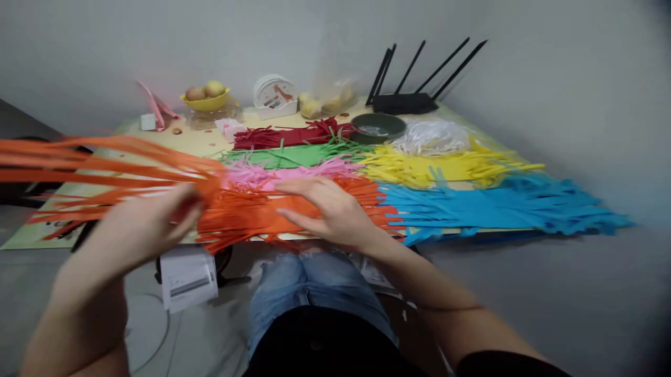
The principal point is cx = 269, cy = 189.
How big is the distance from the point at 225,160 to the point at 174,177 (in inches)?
14.37

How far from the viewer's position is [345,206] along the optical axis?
6.87 inches

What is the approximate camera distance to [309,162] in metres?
0.515

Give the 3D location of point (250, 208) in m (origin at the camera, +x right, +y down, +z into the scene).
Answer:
(-0.049, 0.064, 0.435)

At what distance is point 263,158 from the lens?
0.538 m

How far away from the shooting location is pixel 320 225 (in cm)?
19.0

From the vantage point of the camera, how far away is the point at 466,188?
0.434 metres

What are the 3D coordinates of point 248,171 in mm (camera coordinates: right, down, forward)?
(-58, -70, 473)

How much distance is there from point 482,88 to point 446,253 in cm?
98.0

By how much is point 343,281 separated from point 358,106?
0.856m

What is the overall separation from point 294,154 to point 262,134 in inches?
7.09

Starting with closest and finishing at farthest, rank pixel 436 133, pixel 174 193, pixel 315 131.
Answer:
pixel 174 193, pixel 436 133, pixel 315 131

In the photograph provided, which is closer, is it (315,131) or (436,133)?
(436,133)

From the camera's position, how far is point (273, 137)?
60.1 centimetres

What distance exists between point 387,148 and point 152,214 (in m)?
0.578

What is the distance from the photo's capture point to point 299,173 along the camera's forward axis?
48.8 centimetres

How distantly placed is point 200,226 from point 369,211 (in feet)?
1.382

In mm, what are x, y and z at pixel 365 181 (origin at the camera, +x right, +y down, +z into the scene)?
(257, -31, 450)

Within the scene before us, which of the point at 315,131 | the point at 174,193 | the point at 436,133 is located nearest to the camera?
the point at 174,193

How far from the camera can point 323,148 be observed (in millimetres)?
551

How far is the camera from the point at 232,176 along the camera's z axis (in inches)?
18.74
